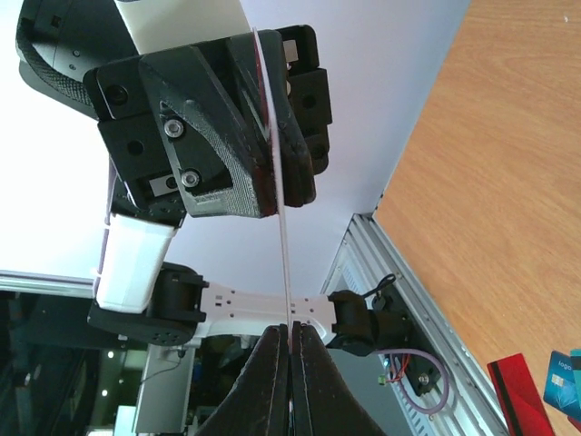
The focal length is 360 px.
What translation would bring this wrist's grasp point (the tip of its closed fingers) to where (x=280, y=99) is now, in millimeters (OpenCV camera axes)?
(-3, -68, 9)

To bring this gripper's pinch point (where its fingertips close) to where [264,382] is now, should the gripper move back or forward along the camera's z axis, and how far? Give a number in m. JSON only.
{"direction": "back", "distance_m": 0.031}

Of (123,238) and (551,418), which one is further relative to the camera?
(551,418)

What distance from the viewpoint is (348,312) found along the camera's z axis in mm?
533

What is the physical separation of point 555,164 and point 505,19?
241 millimetres

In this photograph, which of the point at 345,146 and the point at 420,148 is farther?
the point at 345,146

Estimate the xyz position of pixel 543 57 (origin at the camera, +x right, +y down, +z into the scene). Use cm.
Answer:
(30.9, -19.1, 42.8)

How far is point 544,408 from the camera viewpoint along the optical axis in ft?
1.191

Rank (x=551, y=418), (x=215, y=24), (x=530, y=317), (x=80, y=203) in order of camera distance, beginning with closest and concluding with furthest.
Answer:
(x=215, y=24) < (x=551, y=418) < (x=530, y=317) < (x=80, y=203)

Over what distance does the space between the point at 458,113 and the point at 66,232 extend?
761 millimetres

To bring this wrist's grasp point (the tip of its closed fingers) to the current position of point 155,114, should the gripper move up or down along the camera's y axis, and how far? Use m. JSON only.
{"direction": "up", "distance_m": 0.072}

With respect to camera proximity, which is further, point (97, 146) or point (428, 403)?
point (97, 146)

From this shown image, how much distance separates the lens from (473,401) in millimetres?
444

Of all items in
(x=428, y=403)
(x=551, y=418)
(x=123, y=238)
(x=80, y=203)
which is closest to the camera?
(x=123, y=238)

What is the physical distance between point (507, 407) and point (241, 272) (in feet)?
1.976

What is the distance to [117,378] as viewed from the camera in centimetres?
310.1

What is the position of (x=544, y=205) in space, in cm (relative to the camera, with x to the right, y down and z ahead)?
(28.8, -1.1, 39.7)

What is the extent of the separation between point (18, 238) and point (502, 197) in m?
0.857

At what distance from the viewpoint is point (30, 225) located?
69.8cm

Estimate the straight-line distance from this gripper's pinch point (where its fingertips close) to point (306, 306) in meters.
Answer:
0.433

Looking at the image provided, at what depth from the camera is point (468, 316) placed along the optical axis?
0.474 metres

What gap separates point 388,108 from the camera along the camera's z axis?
2.347 ft

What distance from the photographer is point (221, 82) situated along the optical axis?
5.49 inches

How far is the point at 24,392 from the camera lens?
2983 mm

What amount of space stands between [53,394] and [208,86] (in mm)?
3910

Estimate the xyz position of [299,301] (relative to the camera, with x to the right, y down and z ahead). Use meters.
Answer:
(0.016, 0.124, 0.518)

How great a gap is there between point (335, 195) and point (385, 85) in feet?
0.828
